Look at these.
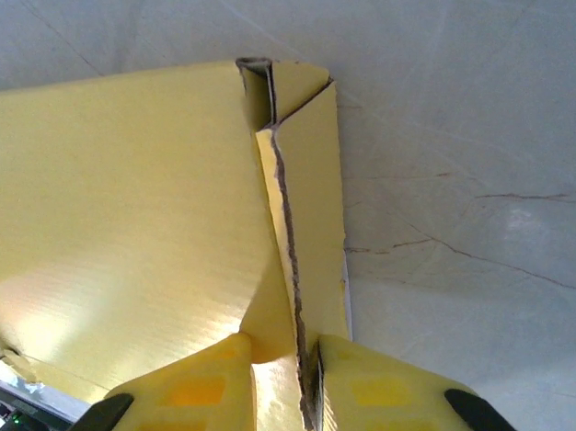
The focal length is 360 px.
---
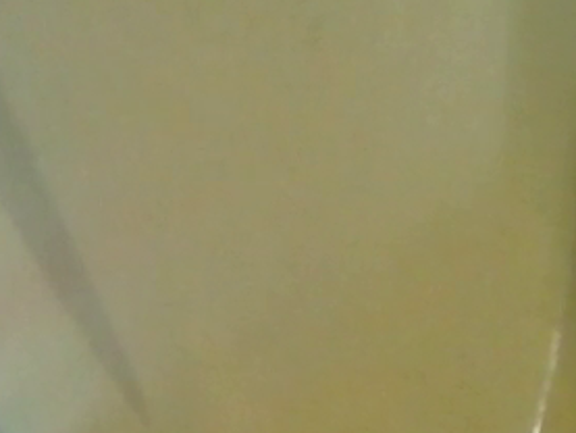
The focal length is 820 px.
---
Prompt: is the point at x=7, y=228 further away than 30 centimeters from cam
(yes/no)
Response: No

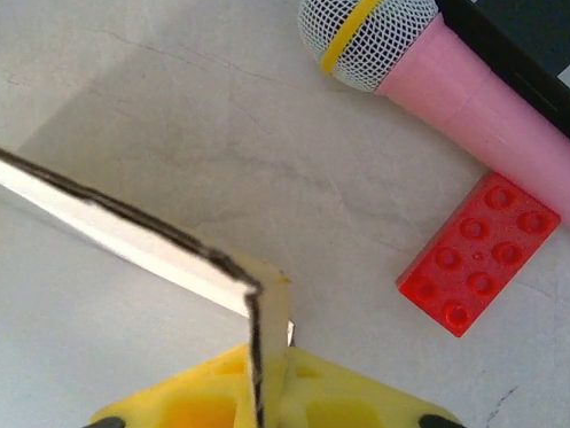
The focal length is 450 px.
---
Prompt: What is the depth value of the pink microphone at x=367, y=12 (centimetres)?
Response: 16.2

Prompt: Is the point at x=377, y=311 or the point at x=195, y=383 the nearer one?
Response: point at x=195, y=383

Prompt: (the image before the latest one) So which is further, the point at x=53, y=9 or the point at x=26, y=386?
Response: point at x=26, y=386

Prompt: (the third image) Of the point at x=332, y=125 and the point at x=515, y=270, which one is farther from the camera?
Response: point at x=332, y=125

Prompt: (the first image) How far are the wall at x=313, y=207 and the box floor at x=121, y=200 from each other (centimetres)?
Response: 5.5

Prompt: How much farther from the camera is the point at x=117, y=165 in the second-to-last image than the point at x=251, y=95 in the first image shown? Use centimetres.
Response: 2.1

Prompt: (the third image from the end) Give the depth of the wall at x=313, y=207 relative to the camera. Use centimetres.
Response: 7.9

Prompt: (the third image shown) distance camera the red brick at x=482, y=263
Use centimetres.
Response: 18.8

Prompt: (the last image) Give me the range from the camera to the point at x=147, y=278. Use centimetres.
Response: 23.3

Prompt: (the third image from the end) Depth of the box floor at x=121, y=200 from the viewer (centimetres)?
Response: 9.9

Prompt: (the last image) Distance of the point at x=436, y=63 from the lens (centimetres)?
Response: 16.9

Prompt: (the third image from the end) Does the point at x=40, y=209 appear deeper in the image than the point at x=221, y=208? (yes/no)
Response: Yes

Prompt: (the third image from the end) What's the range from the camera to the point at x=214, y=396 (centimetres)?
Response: 6.8

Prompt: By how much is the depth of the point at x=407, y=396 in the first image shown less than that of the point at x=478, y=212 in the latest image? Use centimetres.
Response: 12.3

